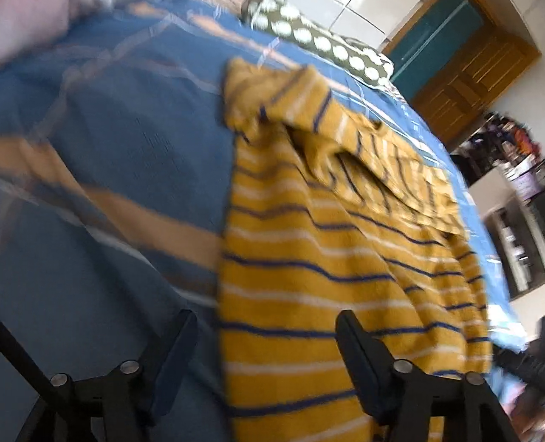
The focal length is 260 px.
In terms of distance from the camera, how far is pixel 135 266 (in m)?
0.115

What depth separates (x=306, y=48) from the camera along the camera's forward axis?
0.499 meters

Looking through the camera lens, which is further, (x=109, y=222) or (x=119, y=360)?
(x=109, y=222)

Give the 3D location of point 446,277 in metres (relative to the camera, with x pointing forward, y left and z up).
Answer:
(0.255, -0.207, -0.062)

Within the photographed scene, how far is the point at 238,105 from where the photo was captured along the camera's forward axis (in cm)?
21.8

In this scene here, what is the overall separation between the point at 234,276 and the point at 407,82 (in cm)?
344.0

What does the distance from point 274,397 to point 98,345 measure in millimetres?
87

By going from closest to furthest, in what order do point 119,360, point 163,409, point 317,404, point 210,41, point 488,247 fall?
point 163,409 → point 119,360 → point 317,404 → point 210,41 → point 488,247

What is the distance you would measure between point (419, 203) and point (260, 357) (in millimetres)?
279

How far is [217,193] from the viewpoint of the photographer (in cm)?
16.9

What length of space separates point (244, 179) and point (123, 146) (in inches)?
3.50

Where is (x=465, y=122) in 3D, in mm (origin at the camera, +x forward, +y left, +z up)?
(2044, -2001, 1092)

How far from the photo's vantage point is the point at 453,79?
224.3cm

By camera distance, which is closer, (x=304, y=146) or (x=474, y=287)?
(x=304, y=146)

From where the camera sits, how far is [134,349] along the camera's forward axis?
0.090 metres

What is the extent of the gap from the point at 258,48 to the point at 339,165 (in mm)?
283

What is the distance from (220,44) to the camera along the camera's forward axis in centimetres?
31.8

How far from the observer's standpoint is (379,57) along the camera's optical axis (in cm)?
53.7

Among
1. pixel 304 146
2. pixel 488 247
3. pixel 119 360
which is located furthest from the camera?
pixel 488 247

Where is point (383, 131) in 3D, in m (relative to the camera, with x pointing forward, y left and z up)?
(0.365, -0.172, 0.143)

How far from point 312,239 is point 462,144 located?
2772 mm

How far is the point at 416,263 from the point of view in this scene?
0.775 feet

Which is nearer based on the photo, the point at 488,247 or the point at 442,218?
the point at 442,218
